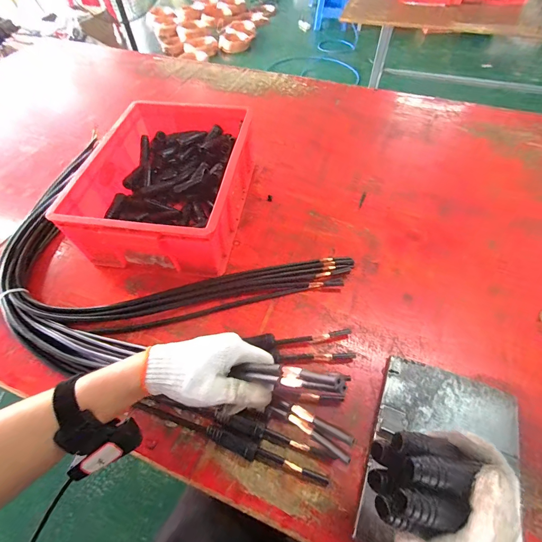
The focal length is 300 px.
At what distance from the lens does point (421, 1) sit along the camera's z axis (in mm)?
1422

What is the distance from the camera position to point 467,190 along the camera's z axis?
29.78 inches

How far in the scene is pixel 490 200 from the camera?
2.416 ft

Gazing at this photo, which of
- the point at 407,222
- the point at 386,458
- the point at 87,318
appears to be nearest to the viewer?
the point at 386,458

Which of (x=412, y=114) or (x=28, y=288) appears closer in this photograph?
(x=28, y=288)

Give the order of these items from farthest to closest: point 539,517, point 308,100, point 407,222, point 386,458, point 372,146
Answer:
point 308,100, point 372,146, point 407,222, point 539,517, point 386,458

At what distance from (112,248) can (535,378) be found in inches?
30.20

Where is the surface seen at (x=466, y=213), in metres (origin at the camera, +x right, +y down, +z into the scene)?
(0.455, -0.134, 0.704)

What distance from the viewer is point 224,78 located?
1.05 meters

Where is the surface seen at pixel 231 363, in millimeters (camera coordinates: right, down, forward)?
(-41, 98, 318)

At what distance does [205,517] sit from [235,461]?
3.44 inches

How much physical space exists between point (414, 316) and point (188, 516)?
49.0cm

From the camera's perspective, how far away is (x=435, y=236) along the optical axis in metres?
0.66

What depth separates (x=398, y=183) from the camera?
763mm

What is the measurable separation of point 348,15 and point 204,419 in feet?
5.81

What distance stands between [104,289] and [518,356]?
0.78 meters

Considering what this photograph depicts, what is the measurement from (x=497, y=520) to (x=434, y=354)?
33.8cm

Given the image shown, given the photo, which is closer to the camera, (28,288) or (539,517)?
(539,517)

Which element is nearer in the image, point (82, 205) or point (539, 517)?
point (539, 517)

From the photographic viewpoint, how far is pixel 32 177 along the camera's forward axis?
2.668 feet

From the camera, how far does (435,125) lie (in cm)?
90.3

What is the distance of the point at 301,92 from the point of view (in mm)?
1016

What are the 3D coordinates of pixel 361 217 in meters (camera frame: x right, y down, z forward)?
(0.211, -0.123, 0.701)
